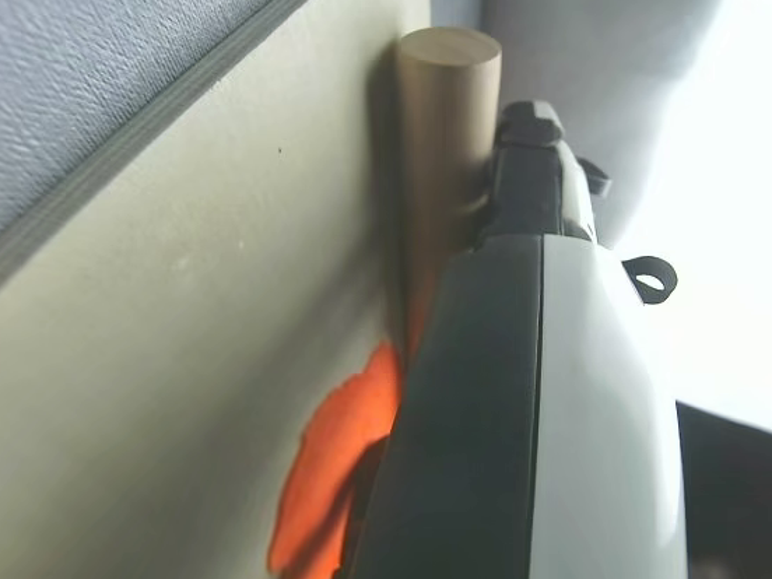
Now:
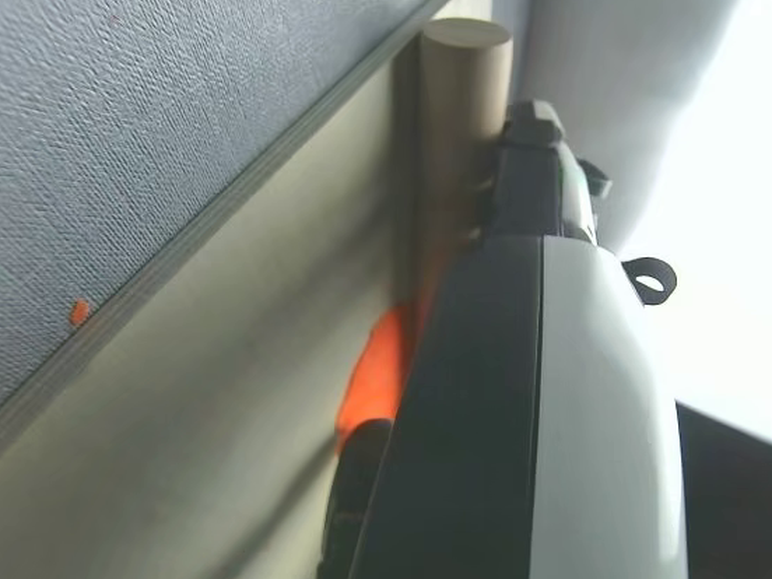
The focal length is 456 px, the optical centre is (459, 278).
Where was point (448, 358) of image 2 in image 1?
on the gripper
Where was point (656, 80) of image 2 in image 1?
[644, 56]
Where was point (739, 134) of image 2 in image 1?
[743, 112]
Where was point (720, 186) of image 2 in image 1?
[723, 172]
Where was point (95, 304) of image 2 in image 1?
out of view
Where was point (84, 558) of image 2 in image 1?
out of view
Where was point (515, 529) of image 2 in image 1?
on the gripper
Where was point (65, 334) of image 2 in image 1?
out of view
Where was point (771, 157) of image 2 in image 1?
out of view
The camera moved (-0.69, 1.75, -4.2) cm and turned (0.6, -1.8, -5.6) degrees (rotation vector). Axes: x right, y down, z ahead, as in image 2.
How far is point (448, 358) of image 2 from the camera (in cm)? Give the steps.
Same point in image 1: it moves with the camera, so can't triangulate
Depth by eye ≈ 6.6 cm
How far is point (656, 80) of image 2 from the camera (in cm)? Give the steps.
Same point in image 1: (644, 56)
Lens distortion: small
Corrected for the turn = (644, 56) rotated by (-0.6, 1.8, 5.6) degrees = (681, 79)
Disparity in x = 681 - 656 = 25 px
Pixels from centre = 681 - 459 = 222 px
Depth = (focal length × move right - pixels from centre × move ahead) / disparity = (456 × (-0.69) - 222 × (-4.2)) / 25 = (-314.64 - (-932.4)) / 25 = 617.76 / 25 = 24.7 cm
